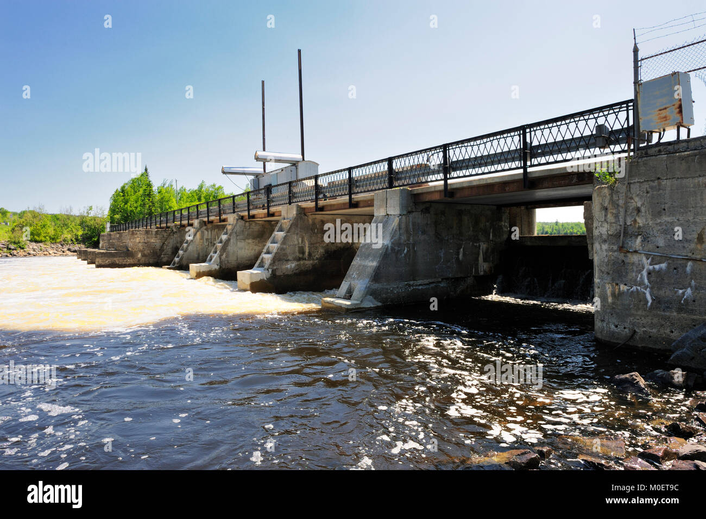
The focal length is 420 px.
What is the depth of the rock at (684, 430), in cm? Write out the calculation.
Endpoints: (666, 426), (698, 432)
Physical span ≈ 37.9 cm
Span in pixels = √((698 - 666)² + (432 - 426)²) = 33 px
Distance = focal length · physical span / span in pixels = 420 · 37.9 / 33 = 482.4 cm
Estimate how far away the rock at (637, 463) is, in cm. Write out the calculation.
Endpoints: (624, 468), (656, 469)
Physical span ≈ 32.0 cm
Span in pixels = √((656 - 624)² + (469 - 468)²) = 32 px
Distance = focal length · physical span / span in pixels = 420 · 32.0 / 32 = 420.0 cm
